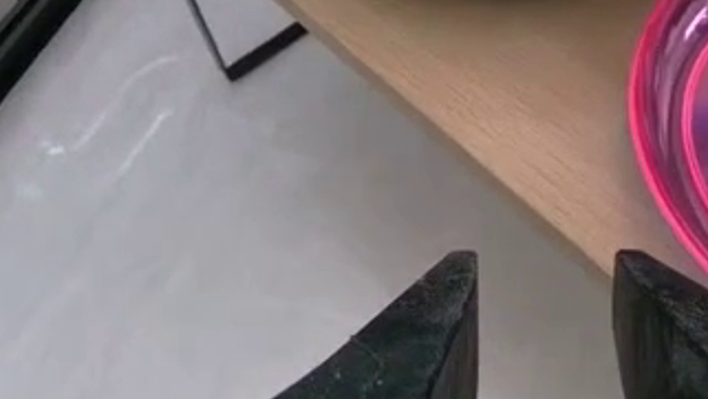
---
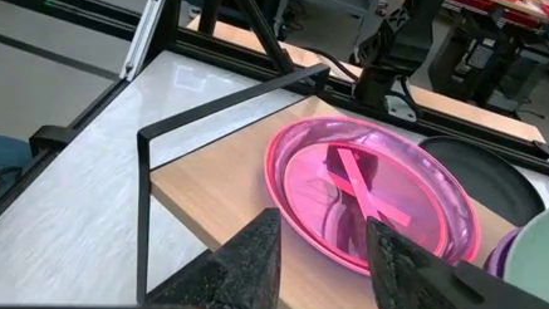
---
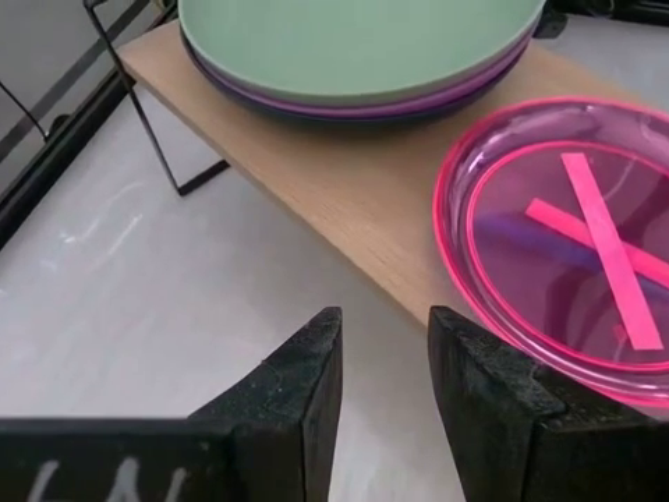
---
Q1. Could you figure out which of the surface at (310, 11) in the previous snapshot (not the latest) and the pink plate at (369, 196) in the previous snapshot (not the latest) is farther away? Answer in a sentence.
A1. Of the surface at (310, 11) in the previous snapshot (not the latest) and the pink plate at (369, 196) in the previous snapshot (not the latest), the one with the larger depth is the surface at (310, 11) in the previous snapshot (not the latest).

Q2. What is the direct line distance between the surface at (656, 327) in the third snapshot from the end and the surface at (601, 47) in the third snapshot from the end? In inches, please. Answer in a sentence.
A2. In the real scene, the surface at (656, 327) in the third snapshot from the end and the surface at (601, 47) in the third snapshot from the end are separated by 6.3 in, point to point.

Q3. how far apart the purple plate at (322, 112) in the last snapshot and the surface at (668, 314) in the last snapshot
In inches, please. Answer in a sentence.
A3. As the crow flies, the purple plate at (322, 112) in the last snapshot to the surface at (668, 314) in the last snapshot is 6.9 in.

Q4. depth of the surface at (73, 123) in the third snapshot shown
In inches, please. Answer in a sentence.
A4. The distance between the lens and the surface at (73, 123) in the third snapshot shown is 18.1 in.

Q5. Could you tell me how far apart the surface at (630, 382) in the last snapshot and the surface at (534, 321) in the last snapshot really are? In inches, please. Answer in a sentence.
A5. The actual distance between the surface at (630, 382) in the last snapshot and the surface at (534, 321) in the last snapshot is close to 1.6 in.

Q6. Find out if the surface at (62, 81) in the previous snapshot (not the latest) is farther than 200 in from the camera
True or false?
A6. False

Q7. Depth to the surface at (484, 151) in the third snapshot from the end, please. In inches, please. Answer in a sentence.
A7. From where the picture was taken, the surface at (484, 151) in the third snapshot from the end is about 8.2 in away.

